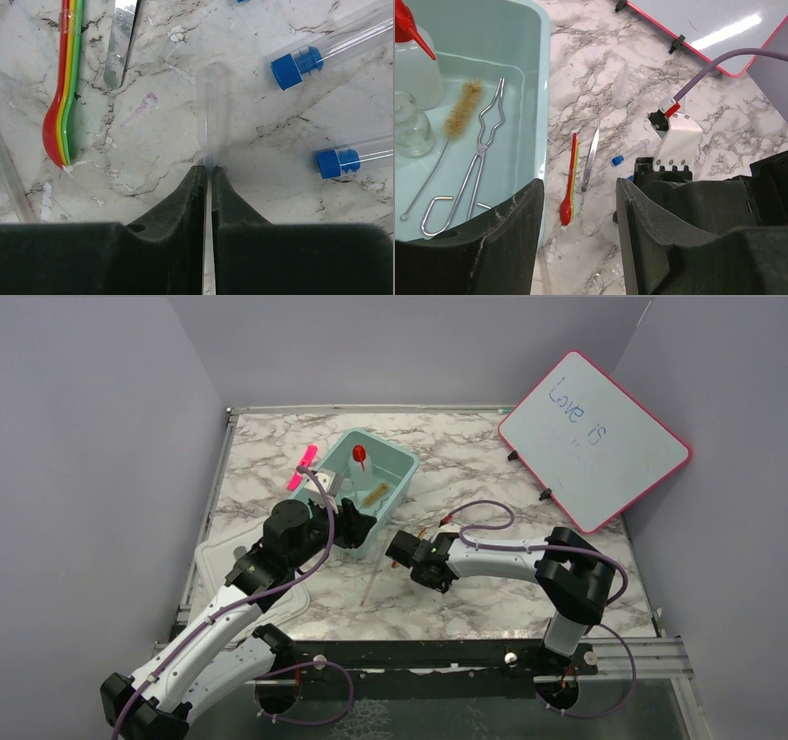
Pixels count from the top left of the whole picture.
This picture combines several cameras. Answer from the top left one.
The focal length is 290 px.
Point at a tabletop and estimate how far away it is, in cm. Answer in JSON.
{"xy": [156, 149], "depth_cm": 15.1}
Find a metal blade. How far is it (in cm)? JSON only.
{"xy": [122, 29], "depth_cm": 12.5}
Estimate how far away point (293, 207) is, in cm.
15.4
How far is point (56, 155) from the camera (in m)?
0.146
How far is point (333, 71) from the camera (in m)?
0.123
